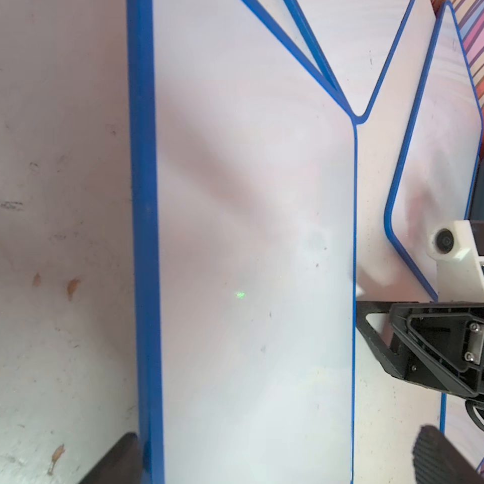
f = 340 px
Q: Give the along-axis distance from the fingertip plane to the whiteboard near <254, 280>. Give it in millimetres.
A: 114 millimetres.
